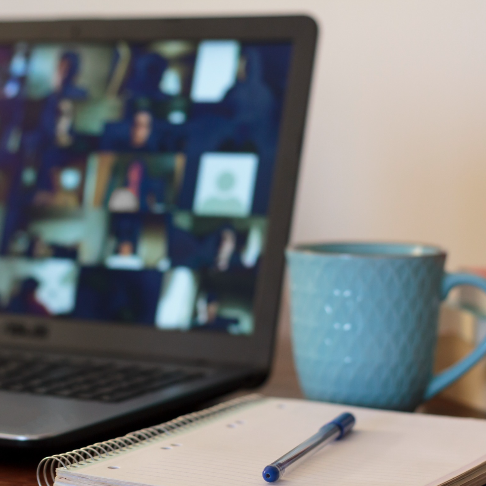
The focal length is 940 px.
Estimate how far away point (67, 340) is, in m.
0.726
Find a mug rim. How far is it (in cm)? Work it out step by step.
Position in the image: (412, 247)
Edges: (286, 248), (445, 252)
Span in the image = sqrt((445 - 286)**2 + (252 - 248)**2) = 159 px
Real span ~ 11.1 cm
Distance from the camera = focal length * real span / span in the image = 940 * 11.1 / 159 = 65.6 cm
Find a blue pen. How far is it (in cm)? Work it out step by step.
Position in the image: (310, 446)
Edges: (263, 478), (354, 416)
Span in the image = sqrt((354 - 263)**2 + (478 - 416)**2) = 110 px
Real span ~ 5.8 cm
Distance from the camera = focal length * real span / span in the image = 940 * 5.8 / 110 = 49.6 cm
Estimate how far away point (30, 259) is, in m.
0.764
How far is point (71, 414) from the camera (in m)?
0.536
